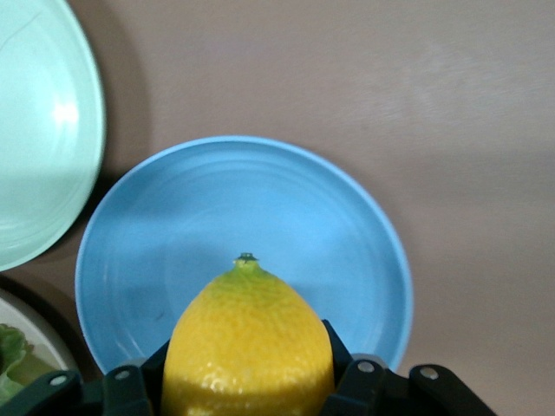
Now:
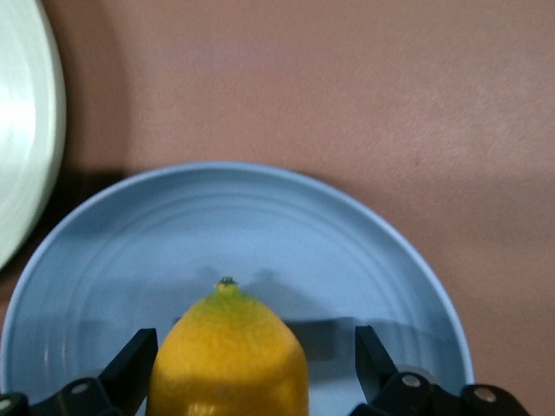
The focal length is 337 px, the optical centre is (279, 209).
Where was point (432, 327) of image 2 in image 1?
[380, 243]
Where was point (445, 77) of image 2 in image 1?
[380, 62]
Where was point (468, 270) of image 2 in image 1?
[408, 204]
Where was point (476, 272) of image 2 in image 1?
[414, 204]
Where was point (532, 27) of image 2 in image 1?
[439, 22]
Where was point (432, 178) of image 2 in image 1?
[376, 137]
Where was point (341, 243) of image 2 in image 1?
[312, 189]
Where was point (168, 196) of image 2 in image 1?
[186, 165]
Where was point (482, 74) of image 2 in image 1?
[407, 59]
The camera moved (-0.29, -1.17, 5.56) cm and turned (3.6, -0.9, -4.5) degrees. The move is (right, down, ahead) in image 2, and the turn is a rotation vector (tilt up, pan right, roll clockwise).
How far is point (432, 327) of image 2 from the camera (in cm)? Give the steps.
In image 1: (380, 243)
Lens distortion: small
Without the rotation = (380, 243) rotated by (-3.6, 0.9, 4.5) degrees = (383, 273)
Parallax in y = 273 - 327 = -54 px
Pixels from centre = 273 - 209 = 64 px
Depth = (focal length * move down - pixels from centre * move ahead) / parallax = (337 * (-1.17) - 64 * 5.56) / (-54) = (-394.29 - 355.84) / (-54) = -750.13 / (-54) = 13.9 cm
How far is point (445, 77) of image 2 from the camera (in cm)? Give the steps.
In image 1: (380, 62)
Lens distortion: small
Without the rotation = (380, 62) rotated by (-3.6, 0.9, 4.5) degrees = (393, 94)
Parallax in x = 393 - 445 = -52 px
Pixels from centre = 393 - 279 = 114 px
Depth = (focal length * move right - pixels from centre * move ahead) / parallax = (337 * (-0.29) - 114 * 5.56) / (-52) = (-97.73 - 633.84) / (-52) = -731.57 / (-52) = 14.1 cm
